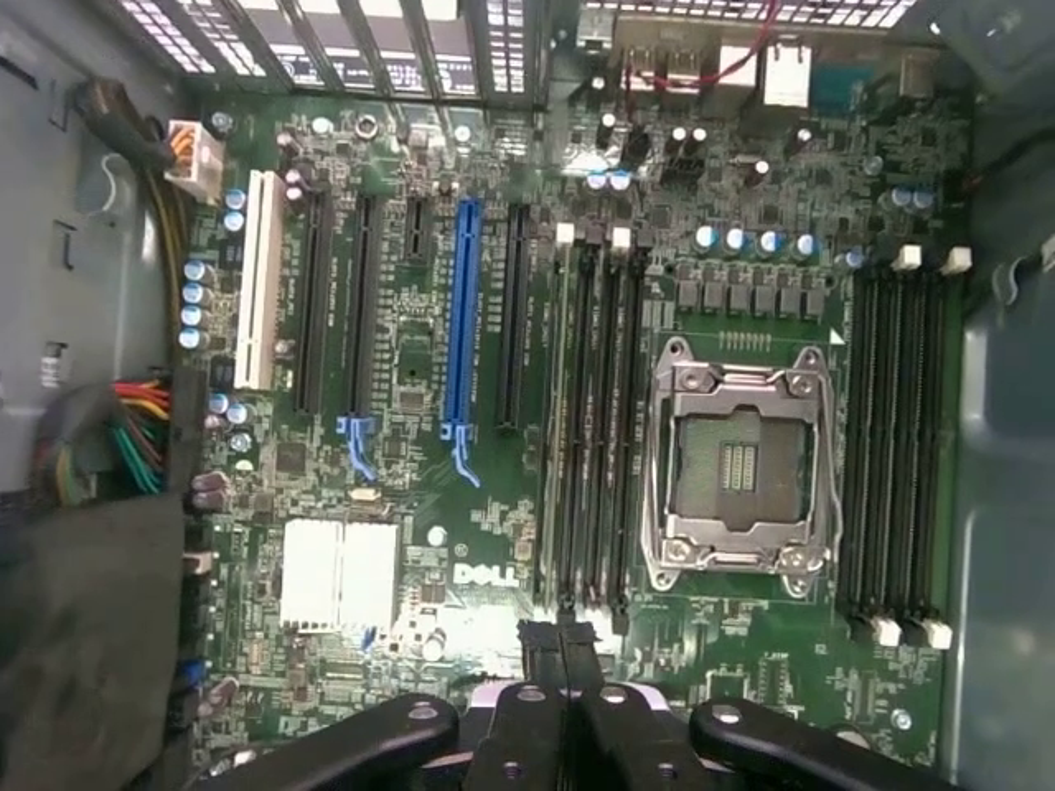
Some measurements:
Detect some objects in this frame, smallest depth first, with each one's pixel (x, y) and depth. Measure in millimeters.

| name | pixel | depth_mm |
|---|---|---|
| colored wire bundle | [139, 434] | 229 |
| white PCI slot | [264, 226] | 252 |
| blue PCIe slot | [455, 429] | 254 |
| black RAM slot | [417, 210] | 256 |
| black PCIe slot | [318, 215] | 257 |
| black PCIe slot | [363, 284] | 260 |
| black PCIe slot | [853, 559] | 261 |
| black PCIe slot | [597, 519] | 263 |
| silver CPU socket | [737, 472] | 263 |
| black PCIe slot | [622, 518] | 263 |
| black PCIe slot | [937, 292] | 263 |
| black PCIe slot | [516, 271] | 263 |
| black RAM slot | [887, 348] | 264 |
| green computer motherboard | [503, 345] | 264 |
| black PCIe slot | [576, 406] | 264 |
| black RAM slot | [912, 366] | 264 |

